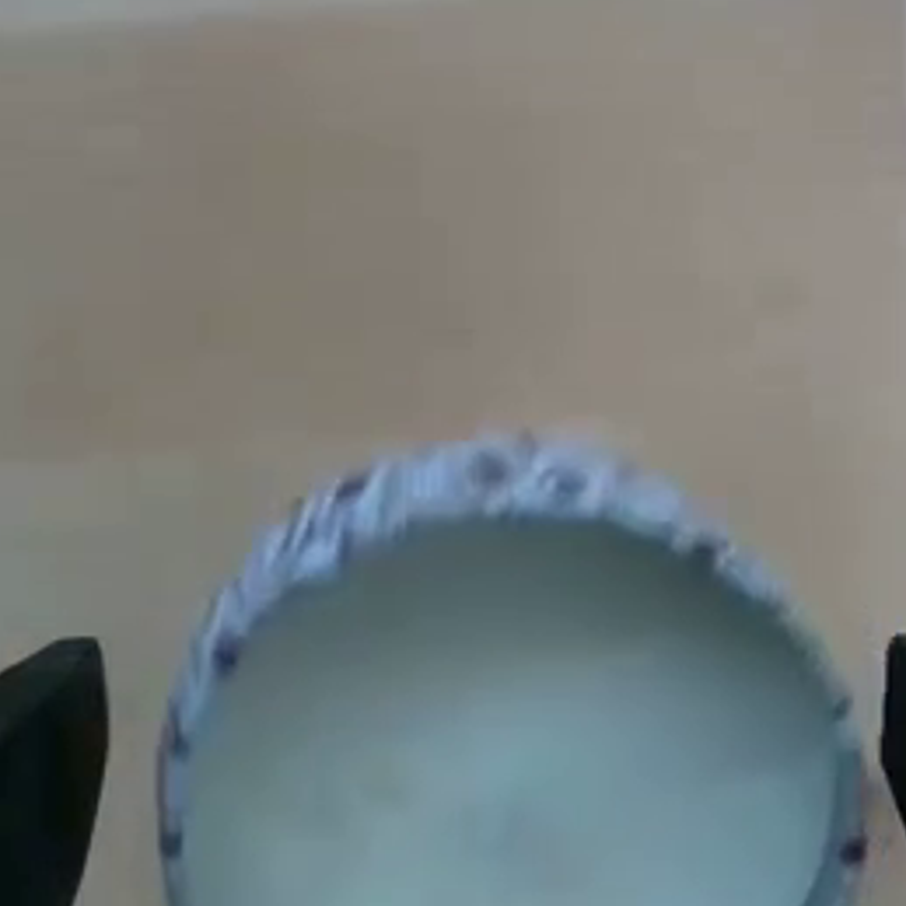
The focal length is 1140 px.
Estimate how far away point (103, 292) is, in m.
0.125
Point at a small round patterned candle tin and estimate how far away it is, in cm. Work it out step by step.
Pixel: (508, 760)
Opposite edges: (159, 787), (862, 787)
Apparent size = 862 - 159 = 703 px
True size: about 5.8 cm
Distance = focal length * true size / apparent size = 1140 * 5.8 / 703 = 9.4 cm
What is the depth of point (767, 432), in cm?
12.8
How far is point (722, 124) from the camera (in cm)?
12.2
